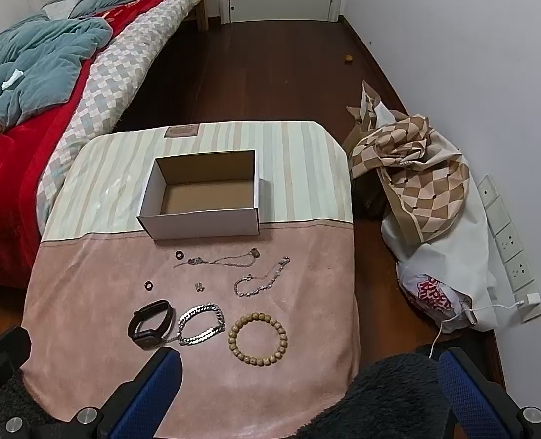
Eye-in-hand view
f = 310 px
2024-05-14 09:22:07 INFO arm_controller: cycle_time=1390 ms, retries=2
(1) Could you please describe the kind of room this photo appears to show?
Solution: It appears to be a bedroom with a dark wooden floor.
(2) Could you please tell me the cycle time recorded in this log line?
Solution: The recorded cycle time is 1390 ms.
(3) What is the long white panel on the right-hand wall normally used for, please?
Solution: Plugging in electrical devices
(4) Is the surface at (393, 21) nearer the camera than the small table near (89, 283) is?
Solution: No
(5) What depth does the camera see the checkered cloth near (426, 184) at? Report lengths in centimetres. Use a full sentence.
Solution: The distance from the camera to the checkered cloth near (426, 184) is 83.3 centimetres.
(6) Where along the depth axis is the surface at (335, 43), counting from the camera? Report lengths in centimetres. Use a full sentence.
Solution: From the viewpoint of this photo, the surface at (335, 43) is 187.8 centimetres away.
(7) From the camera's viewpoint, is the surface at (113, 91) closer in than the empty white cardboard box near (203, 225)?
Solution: No
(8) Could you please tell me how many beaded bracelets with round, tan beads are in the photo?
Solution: There is one beaded bracelet with round, tan beads.
